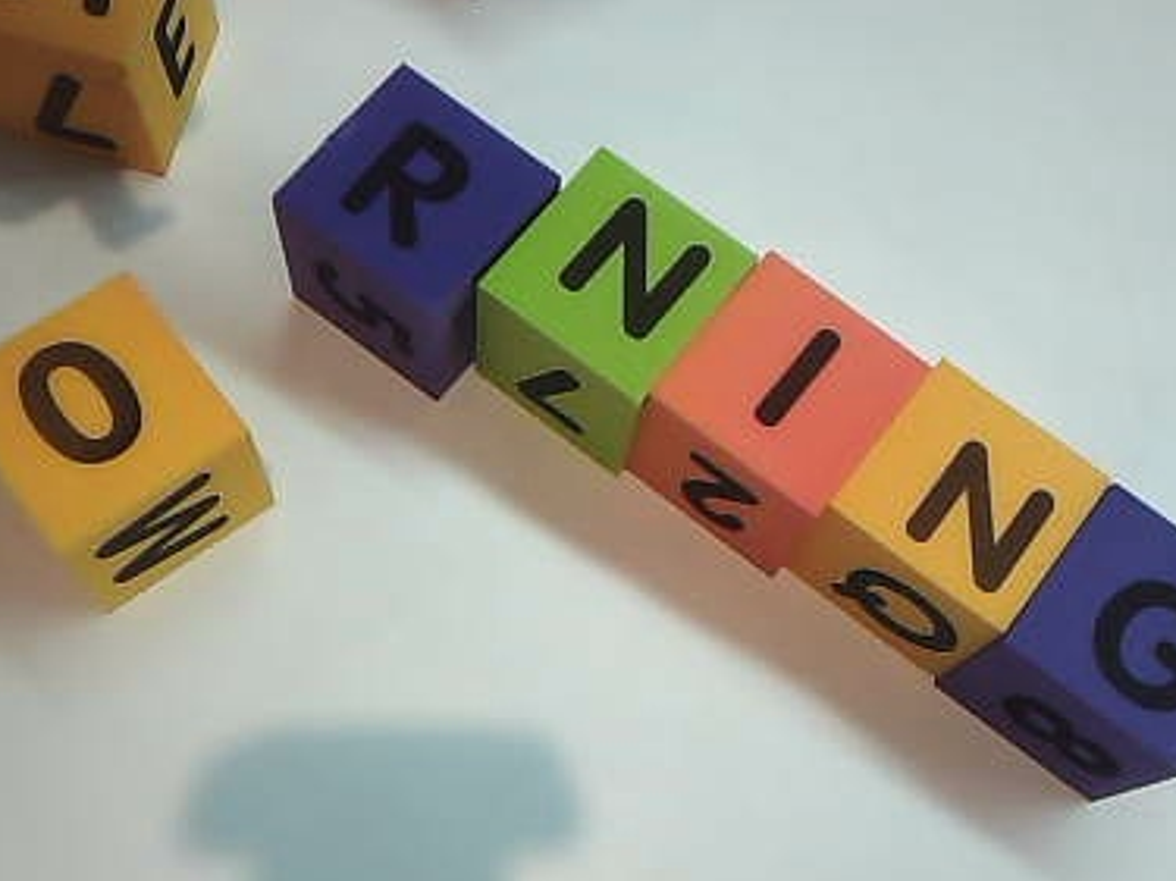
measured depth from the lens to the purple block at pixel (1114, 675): 0.314m
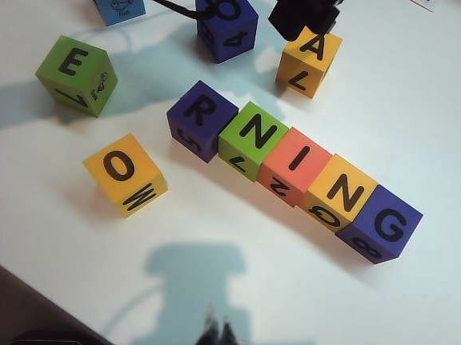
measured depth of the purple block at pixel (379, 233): 0.318m
